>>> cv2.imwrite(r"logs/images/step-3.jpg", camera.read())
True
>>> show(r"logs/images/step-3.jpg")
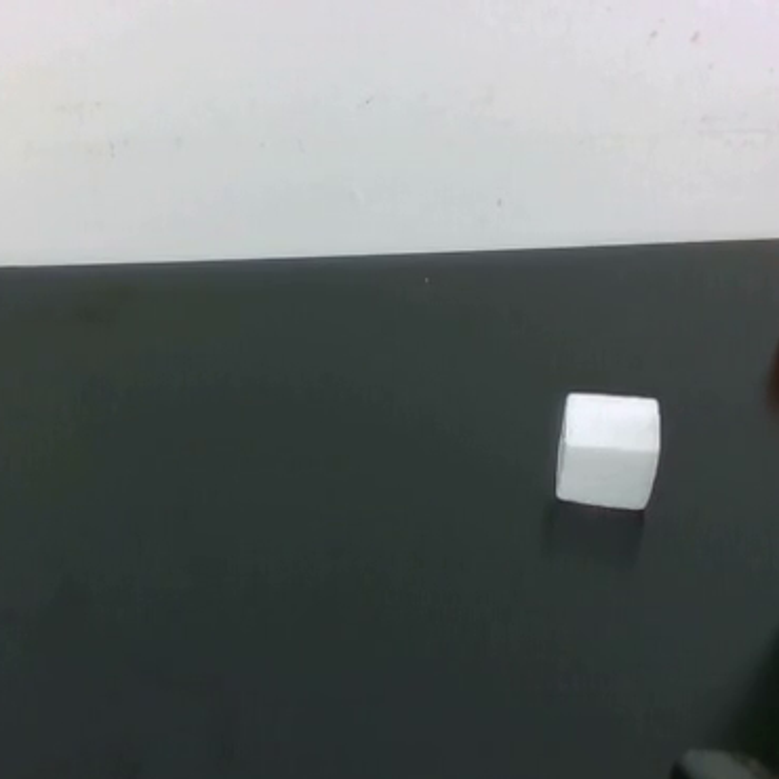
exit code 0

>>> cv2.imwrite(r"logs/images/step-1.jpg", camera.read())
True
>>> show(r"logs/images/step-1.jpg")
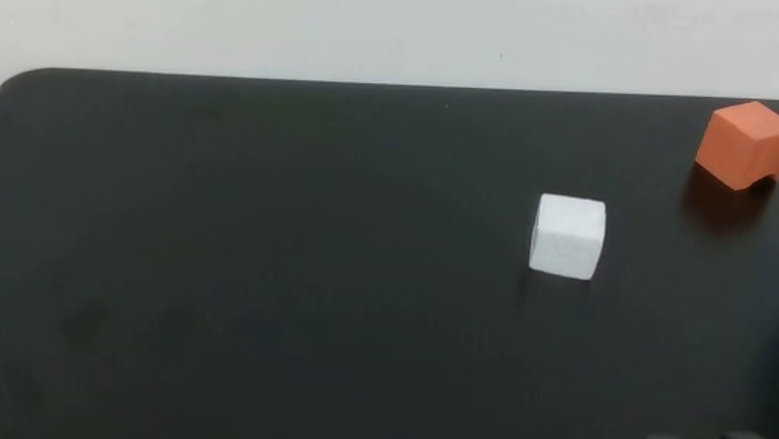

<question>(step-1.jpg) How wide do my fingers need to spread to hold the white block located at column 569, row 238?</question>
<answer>Something like 3.5 centimetres.</answer>
